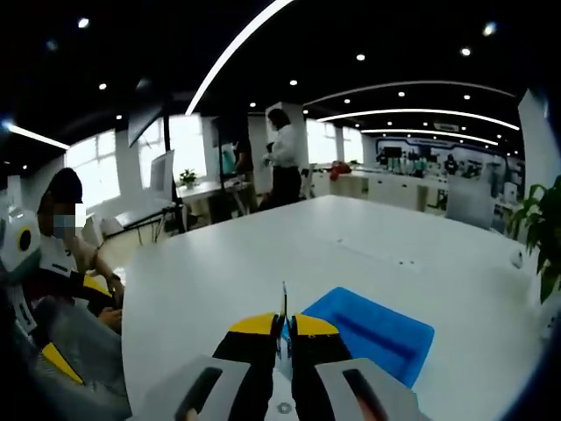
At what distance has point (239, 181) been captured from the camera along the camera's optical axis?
235.2 centimetres

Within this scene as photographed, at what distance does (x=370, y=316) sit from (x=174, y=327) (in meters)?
0.314

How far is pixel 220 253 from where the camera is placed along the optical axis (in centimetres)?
50.7

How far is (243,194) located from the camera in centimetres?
239.8

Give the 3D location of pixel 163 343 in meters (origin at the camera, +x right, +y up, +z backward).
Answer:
(-0.192, -0.193, -0.205)

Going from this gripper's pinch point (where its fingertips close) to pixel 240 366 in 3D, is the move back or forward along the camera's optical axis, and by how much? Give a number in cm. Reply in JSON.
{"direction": "back", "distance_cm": 7.5}

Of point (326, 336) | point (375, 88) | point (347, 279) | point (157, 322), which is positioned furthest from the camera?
point (375, 88)

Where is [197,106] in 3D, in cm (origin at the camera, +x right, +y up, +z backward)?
(-204.2, 280.3, -346.0)

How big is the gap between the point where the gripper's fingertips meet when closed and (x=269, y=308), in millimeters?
195

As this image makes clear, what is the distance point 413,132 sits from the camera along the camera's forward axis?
381.2 centimetres

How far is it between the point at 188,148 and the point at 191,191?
2.399m

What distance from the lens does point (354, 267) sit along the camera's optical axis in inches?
15.50

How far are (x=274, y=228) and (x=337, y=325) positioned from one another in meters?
0.463

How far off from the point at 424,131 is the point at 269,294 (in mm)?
5773

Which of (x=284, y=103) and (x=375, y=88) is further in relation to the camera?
(x=284, y=103)

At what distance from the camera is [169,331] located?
231mm

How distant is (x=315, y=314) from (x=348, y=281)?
5.77 inches

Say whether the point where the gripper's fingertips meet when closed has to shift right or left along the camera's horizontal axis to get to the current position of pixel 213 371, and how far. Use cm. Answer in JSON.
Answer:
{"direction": "left", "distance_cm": 2.8}

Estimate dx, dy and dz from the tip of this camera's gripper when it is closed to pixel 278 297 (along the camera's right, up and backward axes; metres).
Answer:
(-0.012, -0.076, -0.200)

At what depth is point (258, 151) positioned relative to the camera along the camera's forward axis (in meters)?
4.395

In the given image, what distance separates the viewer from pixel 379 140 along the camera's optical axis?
483.7 centimetres

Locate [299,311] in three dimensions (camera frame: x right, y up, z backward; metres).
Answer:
(0.028, -0.149, -0.287)

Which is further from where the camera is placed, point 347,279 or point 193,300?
point 347,279

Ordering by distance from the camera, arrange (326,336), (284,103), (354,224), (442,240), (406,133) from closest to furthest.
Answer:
(326,336)
(442,240)
(354,224)
(284,103)
(406,133)

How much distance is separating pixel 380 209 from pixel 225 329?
840 mm

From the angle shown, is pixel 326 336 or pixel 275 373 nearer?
pixel 326 336

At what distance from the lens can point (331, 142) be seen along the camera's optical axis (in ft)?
16.283
